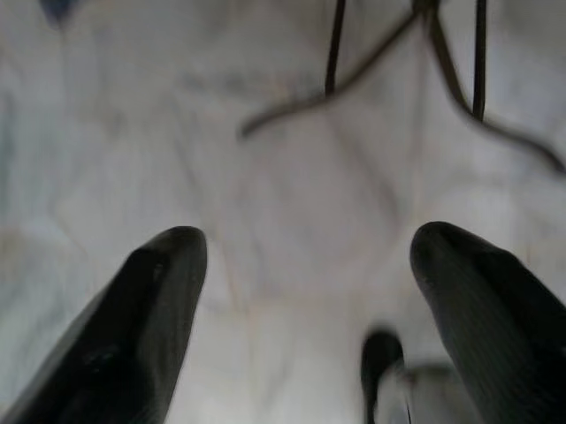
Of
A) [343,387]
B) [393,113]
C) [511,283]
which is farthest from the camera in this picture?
[393,113]

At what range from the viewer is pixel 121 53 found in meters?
0.92

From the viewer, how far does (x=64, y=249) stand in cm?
83.4

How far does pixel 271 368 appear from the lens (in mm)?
662

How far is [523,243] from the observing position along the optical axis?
2.122ft

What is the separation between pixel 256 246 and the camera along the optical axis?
73.6cm

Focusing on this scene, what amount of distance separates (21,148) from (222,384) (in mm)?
756

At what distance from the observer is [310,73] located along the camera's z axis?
2.770 ft

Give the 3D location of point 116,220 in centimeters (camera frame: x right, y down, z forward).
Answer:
(-38.8, 1.7, 82.6)

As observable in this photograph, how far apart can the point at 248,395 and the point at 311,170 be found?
18.18 inches

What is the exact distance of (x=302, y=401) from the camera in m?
0.64

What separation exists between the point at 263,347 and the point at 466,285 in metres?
0.65

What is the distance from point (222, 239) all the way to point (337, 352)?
1.038ft

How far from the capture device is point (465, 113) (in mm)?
561

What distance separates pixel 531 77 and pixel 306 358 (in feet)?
2.59

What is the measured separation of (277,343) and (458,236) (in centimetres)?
63.6

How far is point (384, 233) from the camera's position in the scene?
695mm

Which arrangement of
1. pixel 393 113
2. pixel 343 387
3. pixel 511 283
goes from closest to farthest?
pixel 511 283 → pixel 343 387 → pixel 393 113

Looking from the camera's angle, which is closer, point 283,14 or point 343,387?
point 343,387

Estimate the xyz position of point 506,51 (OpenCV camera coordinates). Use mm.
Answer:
(513, -377, 840)

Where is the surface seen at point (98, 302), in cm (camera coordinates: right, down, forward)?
(-3.3, 1.6, 6.4)

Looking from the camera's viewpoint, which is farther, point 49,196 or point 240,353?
point 49,196

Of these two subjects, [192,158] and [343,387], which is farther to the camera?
[192,158]
